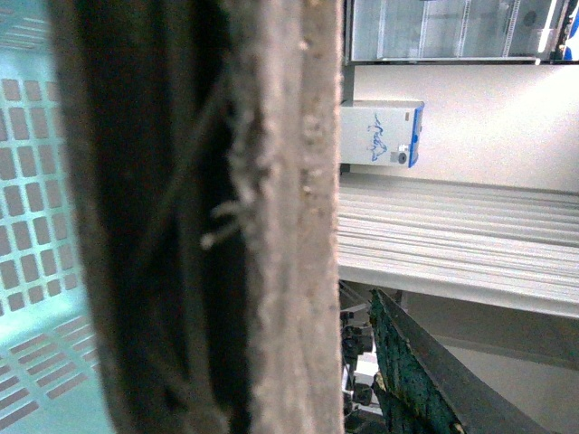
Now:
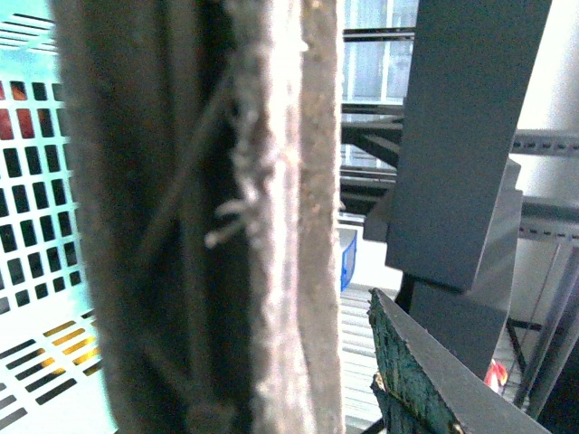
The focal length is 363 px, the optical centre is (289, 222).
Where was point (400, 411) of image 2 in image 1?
on the gripper
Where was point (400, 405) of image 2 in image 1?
on the gripper
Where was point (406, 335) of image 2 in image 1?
moved
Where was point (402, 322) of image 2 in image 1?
moved
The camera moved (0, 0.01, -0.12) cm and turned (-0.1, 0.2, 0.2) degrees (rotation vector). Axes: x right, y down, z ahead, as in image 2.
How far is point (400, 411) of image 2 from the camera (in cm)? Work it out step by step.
Match in image 1: it moves with the camera, so can't triangulate
Depth by eye ≈ 8.1 cm
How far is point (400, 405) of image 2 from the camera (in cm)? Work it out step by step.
Match in image 1: it moves with the camera, so can't triangulate
Depth by eye ≈ 8.0 cm
